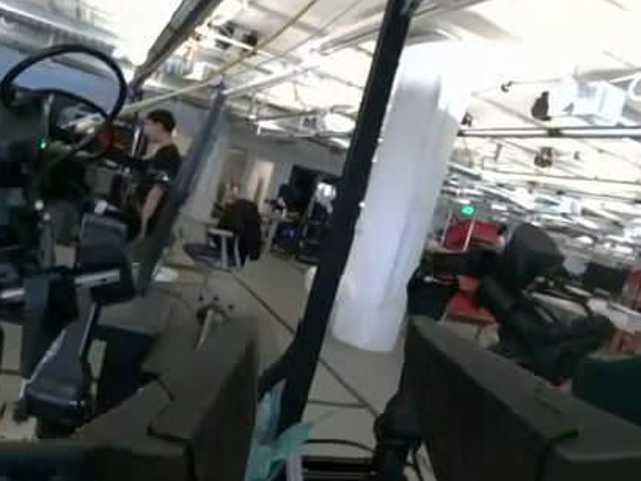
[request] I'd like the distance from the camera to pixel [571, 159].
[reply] Somewhere near 5.54m.
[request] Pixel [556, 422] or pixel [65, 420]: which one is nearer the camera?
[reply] Pixel [556, 422] is nearer.
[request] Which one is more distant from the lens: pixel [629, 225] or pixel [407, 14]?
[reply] That's pixel [629, 225].
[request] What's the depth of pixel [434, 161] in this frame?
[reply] Its depth is about 4.41m.
